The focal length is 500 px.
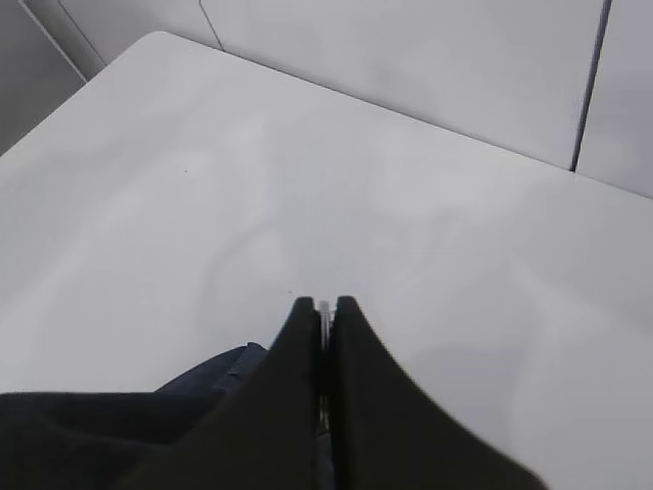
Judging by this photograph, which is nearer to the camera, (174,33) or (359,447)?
(359,447)

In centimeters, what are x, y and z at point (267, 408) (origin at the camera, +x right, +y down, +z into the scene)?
(-0.9, 2.7, 7.5)

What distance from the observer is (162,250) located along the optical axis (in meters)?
0.416

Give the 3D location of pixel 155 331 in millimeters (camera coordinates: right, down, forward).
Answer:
(-129, 78, 374)

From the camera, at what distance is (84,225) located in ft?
1.506

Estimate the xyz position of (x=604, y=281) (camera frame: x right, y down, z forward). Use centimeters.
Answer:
(16.7, 3.3, 30.6)

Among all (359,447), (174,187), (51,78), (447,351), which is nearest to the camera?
(359,447)

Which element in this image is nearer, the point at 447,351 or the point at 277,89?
the point at 447,351

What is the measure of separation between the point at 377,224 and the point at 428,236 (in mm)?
40

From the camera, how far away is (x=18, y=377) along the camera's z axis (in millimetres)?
385

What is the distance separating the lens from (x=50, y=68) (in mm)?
843

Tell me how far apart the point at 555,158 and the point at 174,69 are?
1.334ft

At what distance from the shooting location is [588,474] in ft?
0.839

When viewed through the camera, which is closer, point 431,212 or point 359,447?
point 359,447

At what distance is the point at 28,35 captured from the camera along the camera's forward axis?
79.8 centimetres

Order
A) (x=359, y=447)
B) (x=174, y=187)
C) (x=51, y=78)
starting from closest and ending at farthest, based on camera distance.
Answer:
(x=359, y=447), (x=174, y=187), (x=51, y=78)

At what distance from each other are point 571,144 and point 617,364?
0.468 ft

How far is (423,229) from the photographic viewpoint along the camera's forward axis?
14.15 inches

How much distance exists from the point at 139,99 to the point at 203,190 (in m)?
0.175

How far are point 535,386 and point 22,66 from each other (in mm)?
874

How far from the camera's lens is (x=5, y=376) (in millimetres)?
389

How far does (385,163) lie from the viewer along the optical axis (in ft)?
1.317

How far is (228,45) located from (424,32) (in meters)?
0.266
